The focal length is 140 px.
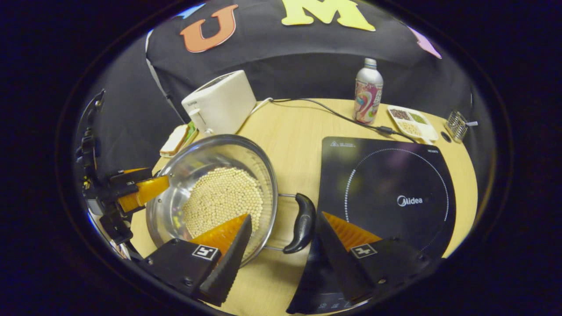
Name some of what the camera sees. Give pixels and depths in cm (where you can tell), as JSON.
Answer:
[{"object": "black cable", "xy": [333, 114]}, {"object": "black induction cooktop", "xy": [386, 189], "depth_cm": 15.5}, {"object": "bottle", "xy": [367, 92], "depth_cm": 23.6}, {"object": "divided snack tray", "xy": [410, 120]}, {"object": "pot", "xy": [200, 160], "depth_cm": 24.6}, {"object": "small wire basket", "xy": [456, 125]}]

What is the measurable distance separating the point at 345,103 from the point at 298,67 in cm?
23.9

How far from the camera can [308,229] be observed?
14.1 centimetres

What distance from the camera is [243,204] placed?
20.6 centimetres

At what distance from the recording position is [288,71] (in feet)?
1.446

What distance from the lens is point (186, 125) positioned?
43.2 cm

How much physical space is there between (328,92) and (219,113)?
433 mm

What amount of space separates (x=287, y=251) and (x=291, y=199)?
4.16 inches

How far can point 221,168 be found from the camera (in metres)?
0.253

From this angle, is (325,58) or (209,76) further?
(209,76)

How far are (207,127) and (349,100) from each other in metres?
0.453

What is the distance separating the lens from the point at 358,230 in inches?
3.58

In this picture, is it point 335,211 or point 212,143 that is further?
point 212,143

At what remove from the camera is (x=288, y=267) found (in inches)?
5.86

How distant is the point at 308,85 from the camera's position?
1.570ft

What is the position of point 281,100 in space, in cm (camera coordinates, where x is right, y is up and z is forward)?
(-0.2, 25.8, 47.7)

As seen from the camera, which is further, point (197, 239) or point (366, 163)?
point (366, 163)

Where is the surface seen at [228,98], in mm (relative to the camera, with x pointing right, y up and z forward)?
(-137, 187, 312)
